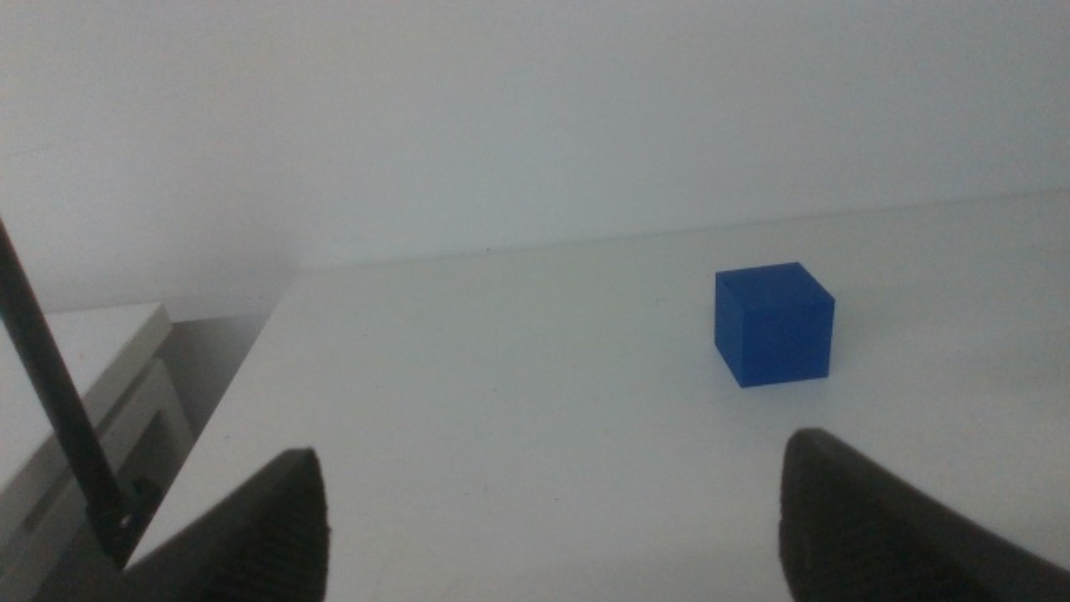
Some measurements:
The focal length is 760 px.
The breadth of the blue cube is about sixty-nine millimetres.
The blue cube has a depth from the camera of four hundred seventeen millimetres.
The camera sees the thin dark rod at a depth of four hundred twelve millimetres.
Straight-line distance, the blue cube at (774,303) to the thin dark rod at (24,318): four hundred nine millimetres.
